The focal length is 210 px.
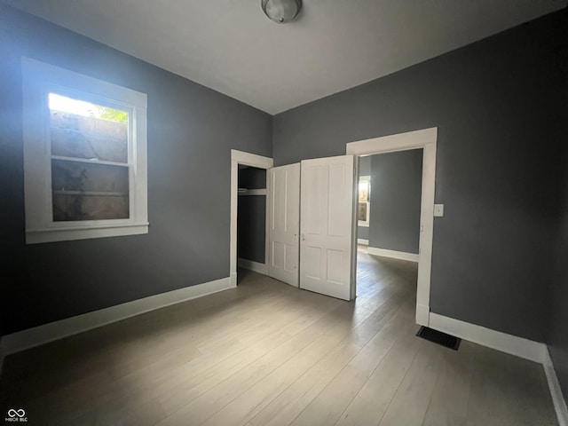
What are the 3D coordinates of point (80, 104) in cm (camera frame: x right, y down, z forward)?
(-213, -114, 223)

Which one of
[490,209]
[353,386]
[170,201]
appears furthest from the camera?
[170,201]

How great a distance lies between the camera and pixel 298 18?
6.20 feet

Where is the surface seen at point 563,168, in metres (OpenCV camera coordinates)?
(2.31, -0.37, 1.77)

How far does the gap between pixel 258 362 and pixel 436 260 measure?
214 cm

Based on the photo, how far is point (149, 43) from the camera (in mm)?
2258

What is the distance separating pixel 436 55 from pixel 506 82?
0.73 metres

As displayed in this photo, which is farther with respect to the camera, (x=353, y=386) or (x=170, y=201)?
(x=170, y=201)

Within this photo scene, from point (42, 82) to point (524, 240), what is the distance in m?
4.66

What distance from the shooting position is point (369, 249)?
20.1 ft

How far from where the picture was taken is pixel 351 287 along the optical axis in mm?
3062

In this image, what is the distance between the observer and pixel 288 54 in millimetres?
2371

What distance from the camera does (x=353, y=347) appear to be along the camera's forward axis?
2047 millimetres

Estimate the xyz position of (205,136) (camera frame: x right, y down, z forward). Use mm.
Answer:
(-1139, -1113, 3096)

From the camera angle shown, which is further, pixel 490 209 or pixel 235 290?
pixel 235 290

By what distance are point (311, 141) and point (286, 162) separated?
62 centimetres

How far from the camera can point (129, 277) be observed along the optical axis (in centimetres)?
248

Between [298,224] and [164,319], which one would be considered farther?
[298,224]

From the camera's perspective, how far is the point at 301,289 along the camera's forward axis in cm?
346

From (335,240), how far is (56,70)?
3576mm

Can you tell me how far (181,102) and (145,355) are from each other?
2.91 metres

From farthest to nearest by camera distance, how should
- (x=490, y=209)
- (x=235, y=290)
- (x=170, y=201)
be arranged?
(x=235, y=290) → (x=170, y=201) → (x=490, y=209)

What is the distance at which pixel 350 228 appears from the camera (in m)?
3.00
